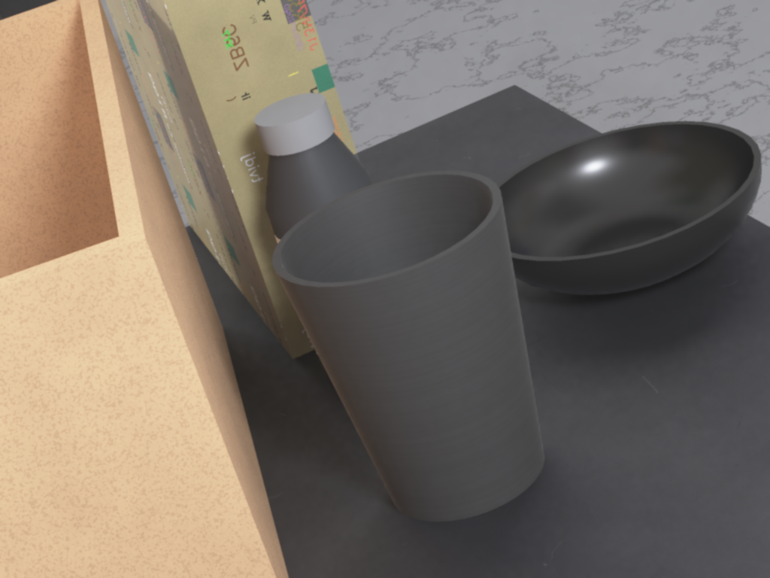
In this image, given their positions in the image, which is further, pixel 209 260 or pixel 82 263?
pixel 209 260

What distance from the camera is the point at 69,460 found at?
65.7 cm

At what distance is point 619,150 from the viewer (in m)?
0.954

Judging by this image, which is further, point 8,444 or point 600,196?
point 600,196

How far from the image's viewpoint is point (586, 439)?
79.1 cm

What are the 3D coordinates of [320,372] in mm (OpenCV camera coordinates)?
(-28, 36, 905)

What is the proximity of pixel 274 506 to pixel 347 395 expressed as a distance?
0.082 m

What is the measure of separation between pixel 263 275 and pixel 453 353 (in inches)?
7.57

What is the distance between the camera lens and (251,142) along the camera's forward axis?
884 millimetres

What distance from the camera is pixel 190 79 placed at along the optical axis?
2.856 ft

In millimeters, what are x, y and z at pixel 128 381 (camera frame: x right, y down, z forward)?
(-79, 29, 651)

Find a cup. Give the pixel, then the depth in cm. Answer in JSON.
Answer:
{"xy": [422, 337], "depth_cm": 72.5}

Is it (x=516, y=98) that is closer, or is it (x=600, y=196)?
(x=600, y=196)

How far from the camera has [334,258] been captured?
2.574 feet

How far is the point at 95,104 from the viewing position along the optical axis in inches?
36.14

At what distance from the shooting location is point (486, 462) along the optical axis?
0.757m

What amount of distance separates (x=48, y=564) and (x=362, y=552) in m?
0.139

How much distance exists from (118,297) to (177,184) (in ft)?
1.452
